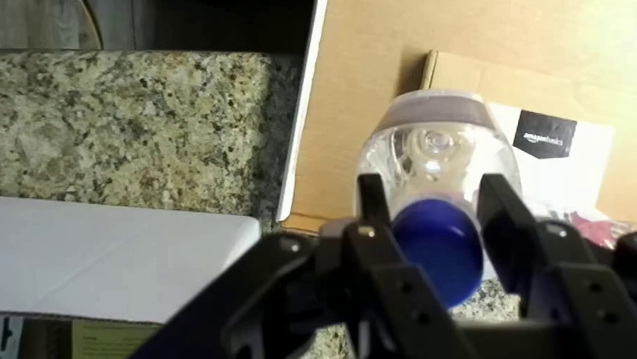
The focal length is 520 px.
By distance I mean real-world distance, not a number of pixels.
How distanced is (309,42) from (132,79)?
0.170m

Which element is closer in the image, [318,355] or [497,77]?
[497,77]

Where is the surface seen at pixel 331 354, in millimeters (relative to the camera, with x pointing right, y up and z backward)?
(14, -173, -521)

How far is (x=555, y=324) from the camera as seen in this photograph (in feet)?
0.325

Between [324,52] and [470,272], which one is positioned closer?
[470,272]

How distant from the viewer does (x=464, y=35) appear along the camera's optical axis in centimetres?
47.9

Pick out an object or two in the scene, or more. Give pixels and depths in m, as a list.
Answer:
- small flat box (628, 147): 0.476 m
- bottle (437, 143): 0.184 m

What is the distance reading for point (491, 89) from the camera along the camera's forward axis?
463mm

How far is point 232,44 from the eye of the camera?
1.317 m

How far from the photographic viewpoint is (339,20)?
18.79 inches

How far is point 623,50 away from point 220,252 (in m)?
0.414

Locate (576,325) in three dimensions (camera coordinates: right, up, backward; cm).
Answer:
(4.4, -2.5, -8.8)

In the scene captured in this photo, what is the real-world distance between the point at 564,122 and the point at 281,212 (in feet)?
0.892

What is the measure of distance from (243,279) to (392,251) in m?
0.034

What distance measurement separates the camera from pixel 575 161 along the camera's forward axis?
47.1 centimetres

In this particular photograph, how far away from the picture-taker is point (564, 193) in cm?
47.3

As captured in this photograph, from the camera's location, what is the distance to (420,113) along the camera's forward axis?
0.199 m
